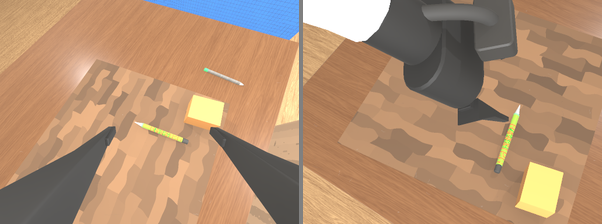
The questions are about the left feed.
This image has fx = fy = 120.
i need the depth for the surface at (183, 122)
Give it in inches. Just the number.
11.0
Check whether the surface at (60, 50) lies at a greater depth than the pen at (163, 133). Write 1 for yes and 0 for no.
1
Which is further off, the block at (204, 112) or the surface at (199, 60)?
surface at (199, 60)
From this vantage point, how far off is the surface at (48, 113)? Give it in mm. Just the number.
325
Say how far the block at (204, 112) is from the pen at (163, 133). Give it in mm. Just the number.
96
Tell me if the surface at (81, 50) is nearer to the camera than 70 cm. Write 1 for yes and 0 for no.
1
